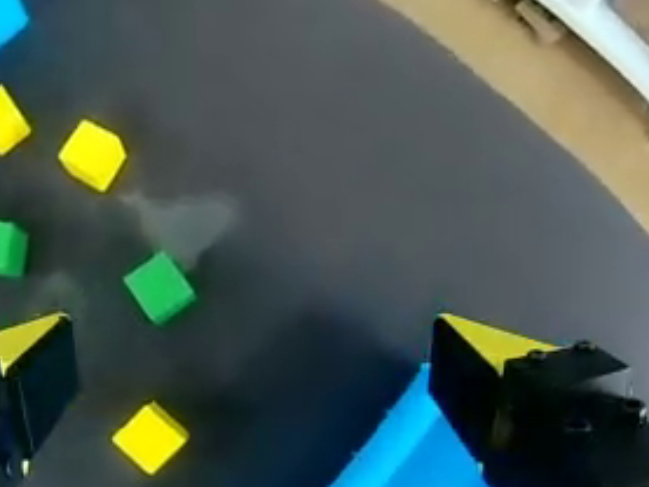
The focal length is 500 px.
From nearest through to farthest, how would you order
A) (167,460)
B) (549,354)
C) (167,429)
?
(549,354)
(167,429)
(167,460)

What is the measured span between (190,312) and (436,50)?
0.28 metres

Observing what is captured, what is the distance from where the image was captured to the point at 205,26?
353 millimetres

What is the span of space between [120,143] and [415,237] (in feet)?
0.67

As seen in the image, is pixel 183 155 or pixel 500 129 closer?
pixel 183 155

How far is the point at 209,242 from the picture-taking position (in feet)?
1.02

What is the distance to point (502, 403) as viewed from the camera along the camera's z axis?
0.08m

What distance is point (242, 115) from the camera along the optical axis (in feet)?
1.11

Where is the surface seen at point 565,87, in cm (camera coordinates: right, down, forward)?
(74.5, -43.6, 132.6)

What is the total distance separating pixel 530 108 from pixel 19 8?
1298mm

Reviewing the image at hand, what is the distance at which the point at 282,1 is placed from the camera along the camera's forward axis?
37.1 cm

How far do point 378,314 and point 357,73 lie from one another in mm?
181

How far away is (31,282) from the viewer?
28.3 cm

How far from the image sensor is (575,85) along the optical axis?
4.383 feet

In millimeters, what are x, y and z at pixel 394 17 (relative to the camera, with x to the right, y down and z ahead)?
(63, -188, 384)

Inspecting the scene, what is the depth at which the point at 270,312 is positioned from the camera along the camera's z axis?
0.31m

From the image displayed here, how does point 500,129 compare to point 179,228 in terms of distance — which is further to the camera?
point 500,129
